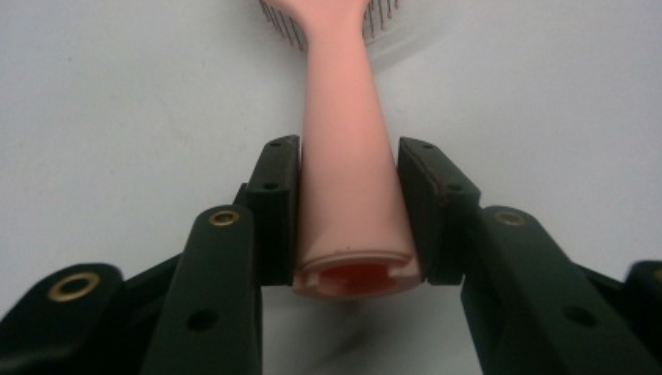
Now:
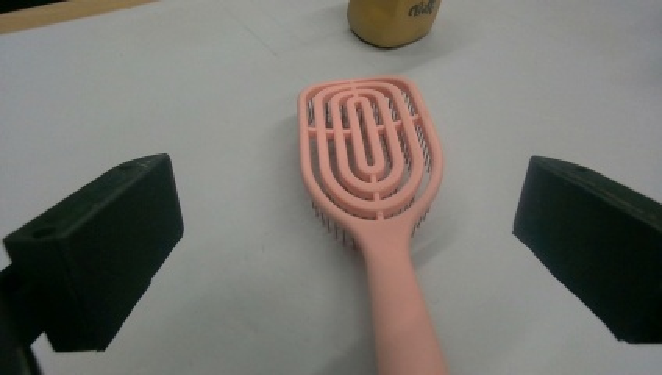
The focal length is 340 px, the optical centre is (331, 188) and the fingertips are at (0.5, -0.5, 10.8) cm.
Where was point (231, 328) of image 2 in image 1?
[159, 139]
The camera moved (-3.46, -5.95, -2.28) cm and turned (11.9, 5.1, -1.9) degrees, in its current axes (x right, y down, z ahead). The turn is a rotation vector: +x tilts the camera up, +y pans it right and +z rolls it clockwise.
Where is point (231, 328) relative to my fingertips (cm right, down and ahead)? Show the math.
In image 1: (159, 139)
Lens distortion: small
Corrected for the turn = (159, 139) rotated by (-11.9, -5.1, 1.9) degrees = (122, 203)
Disparity in y = 203 − 328 = -125 px
Pixels from centre = 203 − 188 = 15 px
Depth = (focal length × move down − pixels from centre × move ahead) ÷ disparity = (340 × (-5.95) − 15 × (-2.28)) ÷ (-125) = (-2023 − (-34.2)) ÷ (-125) = -1988.8 ÷ (-125) = 15.9 cm
Right of the camera = (x − centre x) × depth ÷ focal length = (231 − 331) × 15.9 ÷ 340 = -4.7 cm
Down from the camera = (y − centre y) × depth ÷ focal length = (328 − 188) × 15.9 ÷ 340 = 6.5 cm
Offset = (right, down, depth) − fingertips = (-4.7, 6.5, 15.9) − (0.5, -0.5, 10.8) = (-5.2, 7.0, 5.1) cm
Is that point where the fingertips would close? no
